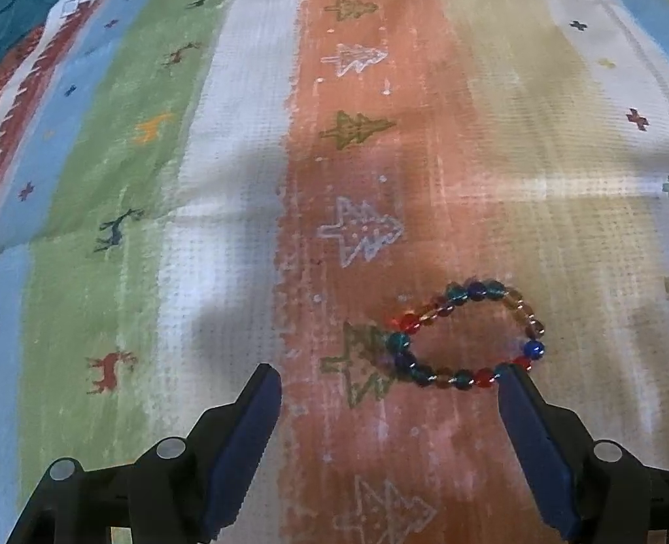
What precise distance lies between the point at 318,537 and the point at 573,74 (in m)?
0.318

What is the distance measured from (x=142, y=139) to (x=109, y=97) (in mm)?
85

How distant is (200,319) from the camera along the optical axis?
0.191m

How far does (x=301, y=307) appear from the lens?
0.188 meters

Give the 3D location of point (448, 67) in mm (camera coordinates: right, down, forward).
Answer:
(73, -138, 237)

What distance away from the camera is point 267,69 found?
0.254 meters

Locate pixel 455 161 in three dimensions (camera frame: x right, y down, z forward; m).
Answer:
(0.065, -0.061, 0.207)

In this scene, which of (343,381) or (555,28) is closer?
(343,381)

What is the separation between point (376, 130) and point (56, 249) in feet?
0.727

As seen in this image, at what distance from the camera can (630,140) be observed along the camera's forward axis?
19.6cm

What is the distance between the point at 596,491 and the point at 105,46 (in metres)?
0.480

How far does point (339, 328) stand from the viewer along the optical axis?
0.598ft

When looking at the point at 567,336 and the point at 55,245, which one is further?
the point at 55,245

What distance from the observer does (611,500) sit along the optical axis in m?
0.055

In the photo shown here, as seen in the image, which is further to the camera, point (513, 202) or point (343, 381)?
point (513, 202)

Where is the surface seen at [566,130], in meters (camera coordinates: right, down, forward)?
(0.139, -0.088, 0.205)

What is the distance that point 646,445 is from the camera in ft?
0.452

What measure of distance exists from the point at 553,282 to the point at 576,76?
0.163m

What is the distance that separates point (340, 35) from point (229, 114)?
0.338 ft

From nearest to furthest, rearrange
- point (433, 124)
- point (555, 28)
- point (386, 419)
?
point (386, 419) < point (433, 124) < point (555, 28)

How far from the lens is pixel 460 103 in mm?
224

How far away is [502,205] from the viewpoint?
19.4 cm

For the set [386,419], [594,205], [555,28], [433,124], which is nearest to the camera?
[386,419]
